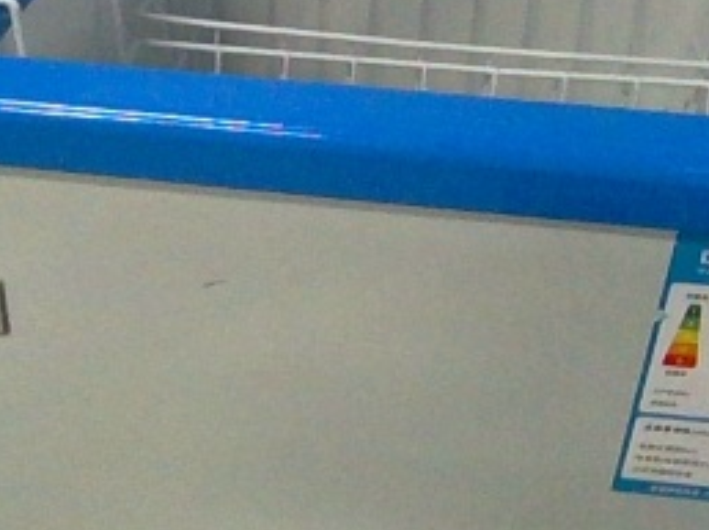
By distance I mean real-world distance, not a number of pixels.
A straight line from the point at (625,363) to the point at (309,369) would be 0.099 metres long.
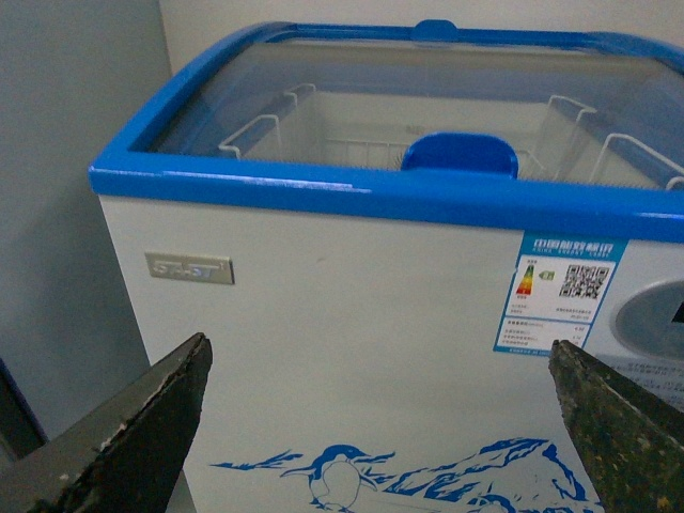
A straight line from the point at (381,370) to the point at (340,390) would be 0.048 metres long.
